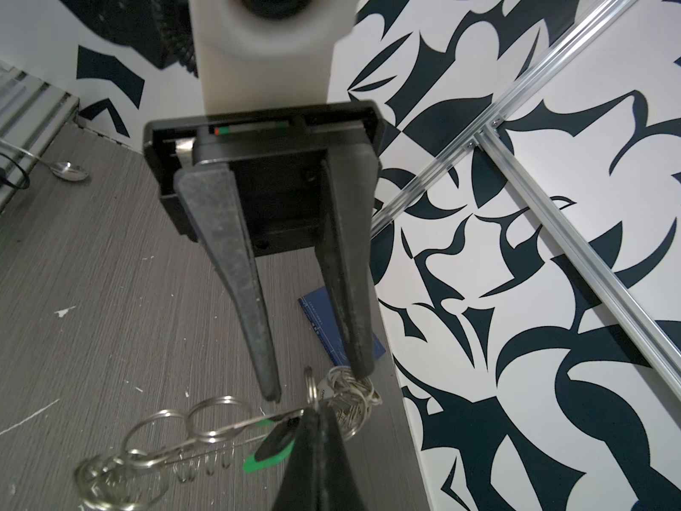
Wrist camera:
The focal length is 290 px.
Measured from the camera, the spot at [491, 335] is 57.3 cm away.
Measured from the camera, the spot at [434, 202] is 76.1 cm away.
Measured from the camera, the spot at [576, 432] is 45.1 cm away.
